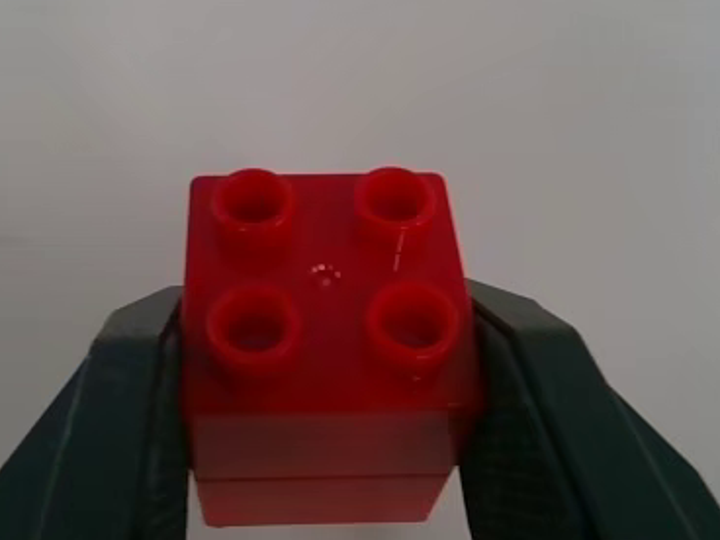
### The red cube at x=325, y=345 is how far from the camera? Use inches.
I'd estimate 3.1 inches.

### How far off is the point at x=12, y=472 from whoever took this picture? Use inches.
The camera is 2.4 inches from the point at x=12, y=472.

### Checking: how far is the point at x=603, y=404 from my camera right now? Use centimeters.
The camera is 6.8 centimeters from the point at x=603, y=404.

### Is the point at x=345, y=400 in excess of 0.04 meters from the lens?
yes

